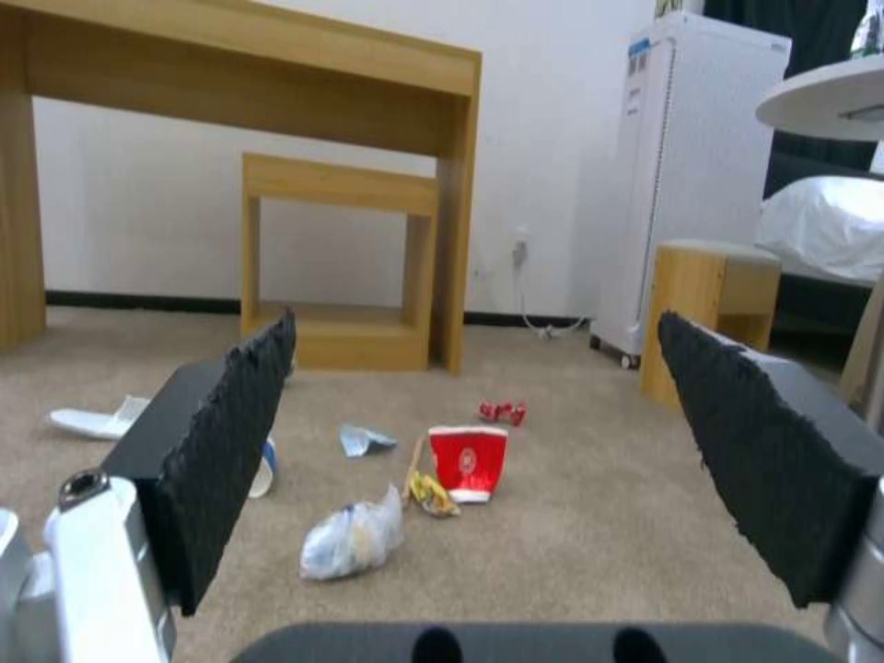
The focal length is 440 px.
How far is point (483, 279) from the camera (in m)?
2.177
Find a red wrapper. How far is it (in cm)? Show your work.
Position in the image: (468, 452)
Edges: (436, 464), (503, 464)
Size in the image = 503 - 436 = 67 px
Physical size ≈ 13.9 cm
Depth = focal length * physical size / size in the image = 440 * 13.9 / 67 = 91.3 cm
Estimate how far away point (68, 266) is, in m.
1.686
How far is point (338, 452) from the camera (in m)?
0.980
